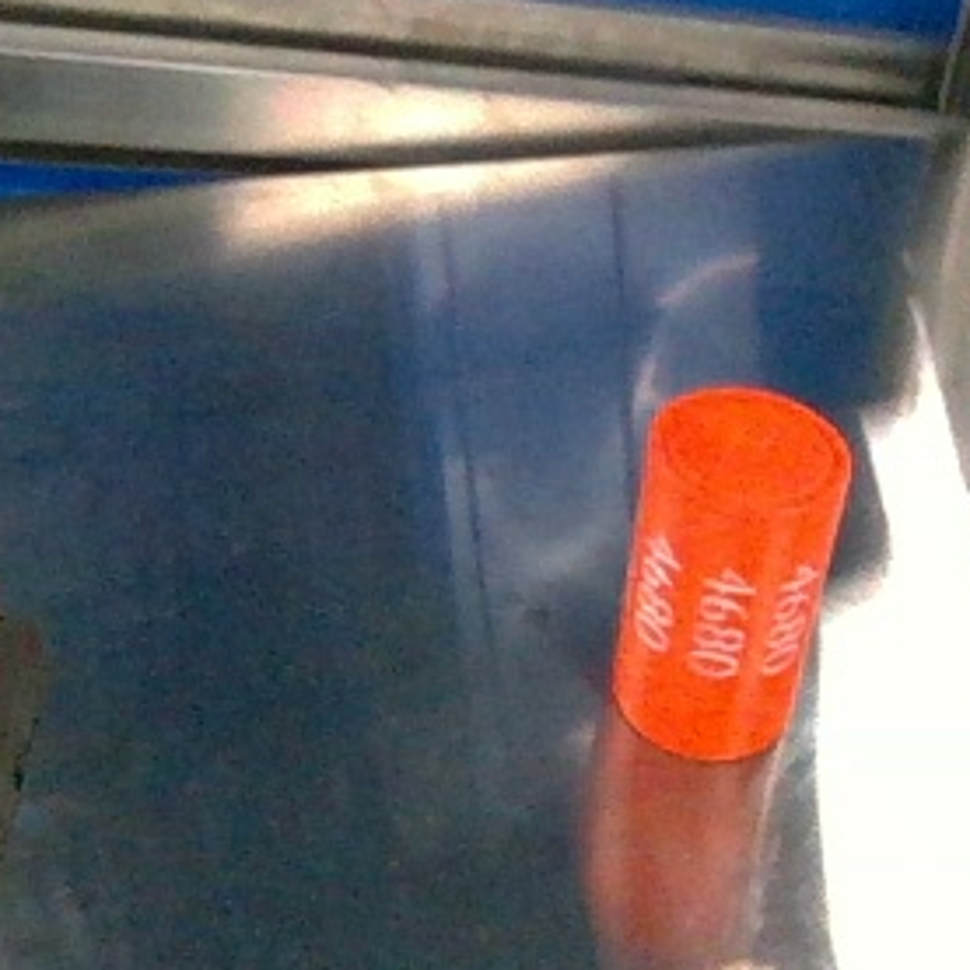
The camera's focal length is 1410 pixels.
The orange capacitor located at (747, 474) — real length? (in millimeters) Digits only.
96
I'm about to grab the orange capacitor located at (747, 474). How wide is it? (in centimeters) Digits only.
4.6
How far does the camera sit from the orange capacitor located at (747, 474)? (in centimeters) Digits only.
33.1
